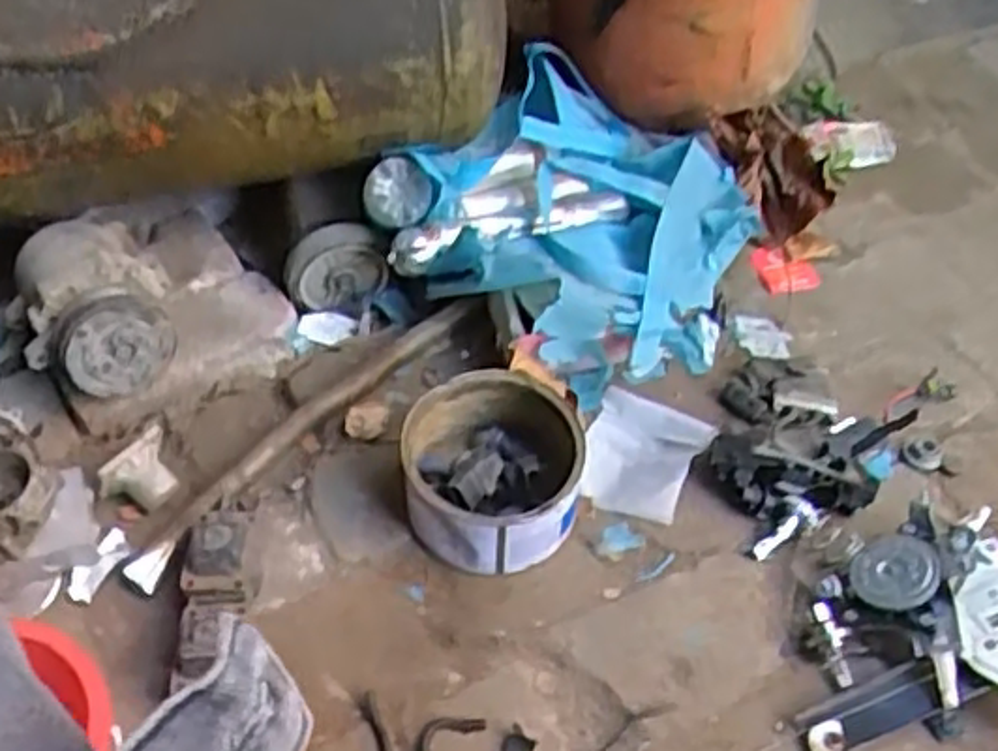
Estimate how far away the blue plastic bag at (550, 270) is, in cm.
112.3
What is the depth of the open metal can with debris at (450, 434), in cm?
94.1
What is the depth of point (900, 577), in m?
0.868
